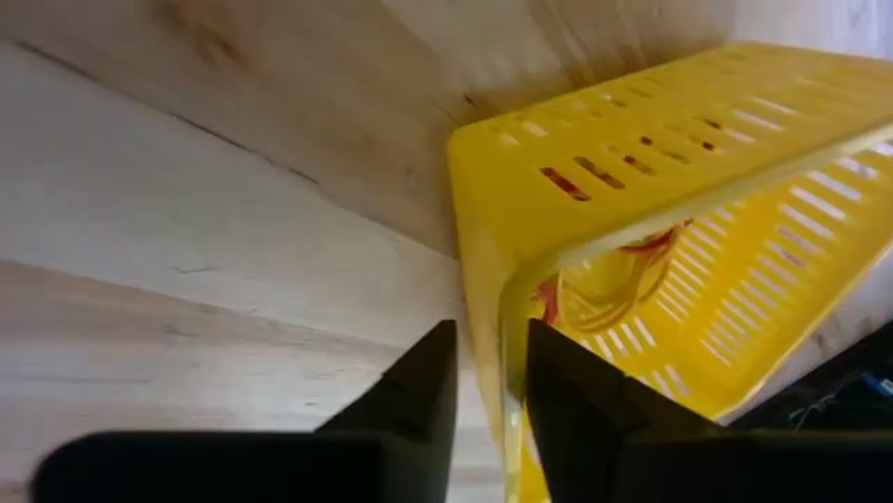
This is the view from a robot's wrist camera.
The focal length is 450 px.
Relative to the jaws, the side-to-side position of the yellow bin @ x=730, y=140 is 4 centimeters right.
